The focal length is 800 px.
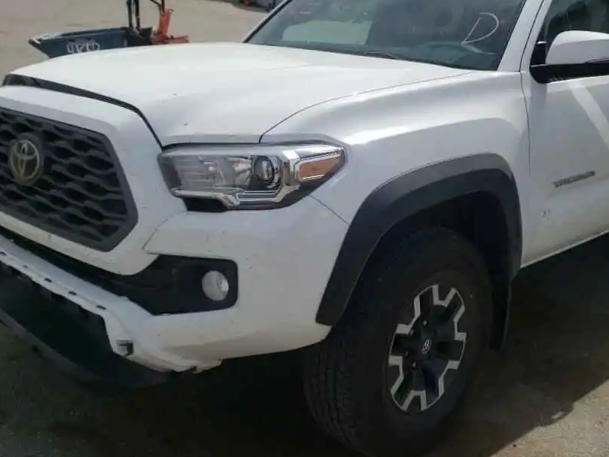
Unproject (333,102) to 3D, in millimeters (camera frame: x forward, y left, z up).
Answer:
(2612, -96, 413)

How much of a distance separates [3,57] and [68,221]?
1002 cm

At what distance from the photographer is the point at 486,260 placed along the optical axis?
321 centimetres

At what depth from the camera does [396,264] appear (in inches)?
106

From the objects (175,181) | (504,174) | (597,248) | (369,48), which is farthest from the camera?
(597,248)

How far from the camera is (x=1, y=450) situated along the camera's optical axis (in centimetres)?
298

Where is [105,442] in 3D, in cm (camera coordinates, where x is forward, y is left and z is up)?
(308, 74, -79)

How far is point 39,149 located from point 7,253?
1.50 ft

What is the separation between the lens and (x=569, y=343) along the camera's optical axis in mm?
4210

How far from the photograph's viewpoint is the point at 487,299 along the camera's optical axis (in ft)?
10.3

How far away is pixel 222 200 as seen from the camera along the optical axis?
244 centimetres

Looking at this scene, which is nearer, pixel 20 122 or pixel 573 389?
pixel 20 122

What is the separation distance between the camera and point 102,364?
2.60 m

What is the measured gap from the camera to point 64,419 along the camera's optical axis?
3.20 meters

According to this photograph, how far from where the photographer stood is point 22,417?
3.20 meters

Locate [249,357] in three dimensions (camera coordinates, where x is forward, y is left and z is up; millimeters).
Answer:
(3766, 252, -596)

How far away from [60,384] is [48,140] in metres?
1.16

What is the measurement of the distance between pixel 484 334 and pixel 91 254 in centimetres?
155

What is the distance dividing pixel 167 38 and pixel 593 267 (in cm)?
439

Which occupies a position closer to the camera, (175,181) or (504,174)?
(175,181)

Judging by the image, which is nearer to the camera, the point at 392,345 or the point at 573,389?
the point at 392,345

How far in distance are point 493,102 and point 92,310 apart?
5.49 feet

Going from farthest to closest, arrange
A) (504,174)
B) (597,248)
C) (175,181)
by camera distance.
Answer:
(597,248) → (504,174) → (175,181)
